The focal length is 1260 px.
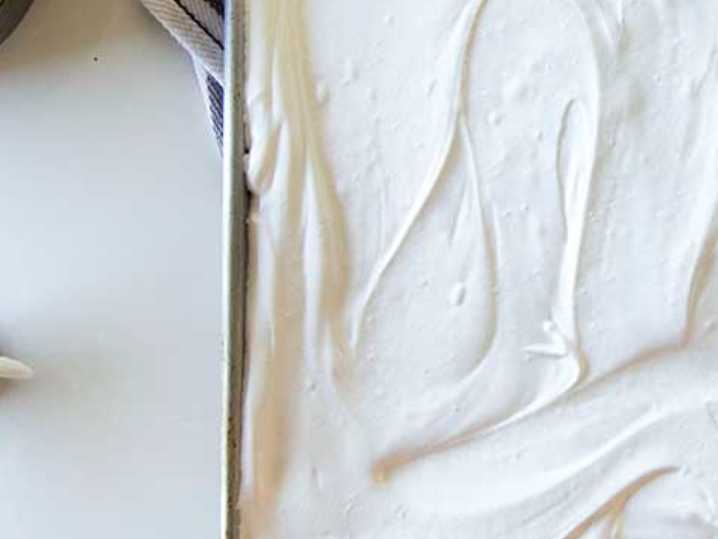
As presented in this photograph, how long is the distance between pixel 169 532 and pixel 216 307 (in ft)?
0.43

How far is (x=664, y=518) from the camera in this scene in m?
0.62

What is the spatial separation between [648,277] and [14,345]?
0.38 meters

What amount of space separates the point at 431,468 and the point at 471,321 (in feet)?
0.26

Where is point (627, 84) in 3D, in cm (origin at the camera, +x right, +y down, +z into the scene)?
(13, -9, 62)

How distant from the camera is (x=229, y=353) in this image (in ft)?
2.09

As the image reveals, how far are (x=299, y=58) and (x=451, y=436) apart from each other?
0.21 meters

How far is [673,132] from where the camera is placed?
0.61 meters

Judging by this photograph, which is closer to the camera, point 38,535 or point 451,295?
point 451,295

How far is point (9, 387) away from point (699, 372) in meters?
0.40

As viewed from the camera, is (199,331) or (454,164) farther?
(199,331)

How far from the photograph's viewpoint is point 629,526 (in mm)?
624

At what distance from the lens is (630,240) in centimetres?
62

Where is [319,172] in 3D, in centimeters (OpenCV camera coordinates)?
(-2, -5, 64)

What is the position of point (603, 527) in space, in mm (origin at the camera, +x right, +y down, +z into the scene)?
(122, 129, 623)

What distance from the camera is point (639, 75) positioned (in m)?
0.62

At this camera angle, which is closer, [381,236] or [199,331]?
[381,236]

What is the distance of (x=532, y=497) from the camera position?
0.63m

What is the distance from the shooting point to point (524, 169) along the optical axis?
2.05 feet

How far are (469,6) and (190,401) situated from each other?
0.94 feet

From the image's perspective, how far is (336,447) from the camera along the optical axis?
2.11 ft
